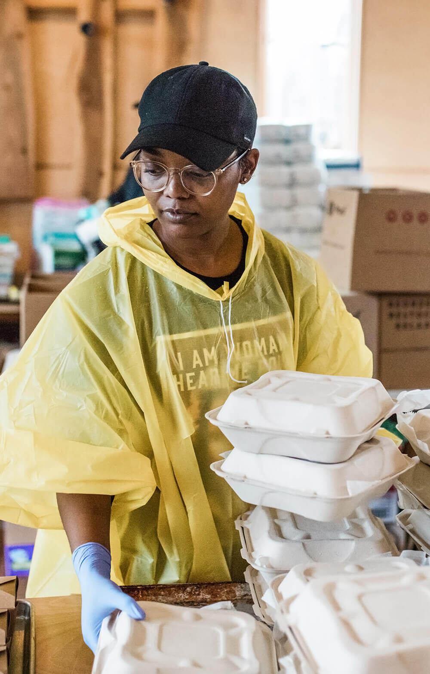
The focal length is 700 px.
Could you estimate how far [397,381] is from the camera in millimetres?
3033

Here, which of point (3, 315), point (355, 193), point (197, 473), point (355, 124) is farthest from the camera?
point (355, 124)

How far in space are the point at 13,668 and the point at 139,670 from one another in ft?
0.93

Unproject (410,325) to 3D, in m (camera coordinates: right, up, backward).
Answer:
(0.83, 0.05, -2.98)

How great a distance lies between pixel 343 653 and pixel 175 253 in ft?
2.66

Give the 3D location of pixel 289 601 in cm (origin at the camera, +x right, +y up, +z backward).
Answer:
(9, -34, -88)

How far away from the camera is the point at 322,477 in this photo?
100cm

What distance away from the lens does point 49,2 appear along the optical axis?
361 centimetres

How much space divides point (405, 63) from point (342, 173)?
2.89 ft

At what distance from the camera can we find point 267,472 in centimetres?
105

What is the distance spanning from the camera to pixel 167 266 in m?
1.28

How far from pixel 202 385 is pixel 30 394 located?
0.31 metres

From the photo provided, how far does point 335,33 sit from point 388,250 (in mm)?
1793

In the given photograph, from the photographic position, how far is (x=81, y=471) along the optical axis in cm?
115

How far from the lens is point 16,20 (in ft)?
11.7

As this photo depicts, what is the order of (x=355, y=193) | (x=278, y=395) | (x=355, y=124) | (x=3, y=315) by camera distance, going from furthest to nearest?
1. (x=355, y=124)
2. (x=3, y=315)
3. (x=355, y=193)
4. (x=278, y=395)

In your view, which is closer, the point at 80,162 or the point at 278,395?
the point at 278,395

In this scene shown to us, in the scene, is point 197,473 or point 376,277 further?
point 376,277

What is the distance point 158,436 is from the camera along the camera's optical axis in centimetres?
126

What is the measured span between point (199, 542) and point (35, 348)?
1.54 ft

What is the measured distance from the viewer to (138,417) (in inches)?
49.8

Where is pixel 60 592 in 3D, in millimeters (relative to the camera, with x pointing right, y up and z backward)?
(-290, -479, -1308)

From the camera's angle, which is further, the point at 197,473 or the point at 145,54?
the point at 145,54
